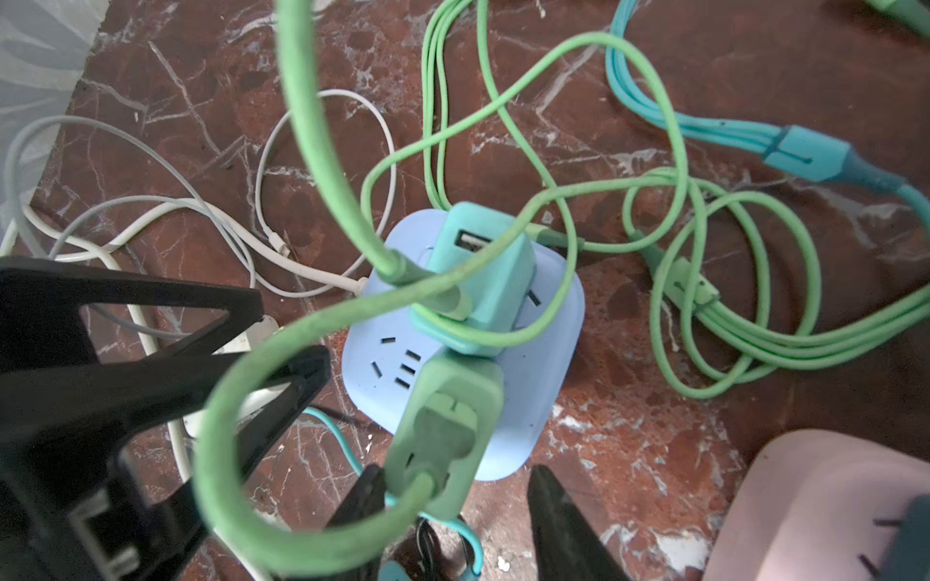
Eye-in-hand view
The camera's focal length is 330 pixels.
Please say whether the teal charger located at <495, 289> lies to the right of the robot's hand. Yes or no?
yes
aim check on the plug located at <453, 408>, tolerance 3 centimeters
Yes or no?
yes
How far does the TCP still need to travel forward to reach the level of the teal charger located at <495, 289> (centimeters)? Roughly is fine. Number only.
2
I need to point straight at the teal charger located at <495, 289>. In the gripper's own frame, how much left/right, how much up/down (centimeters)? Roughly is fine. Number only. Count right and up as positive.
1, 5
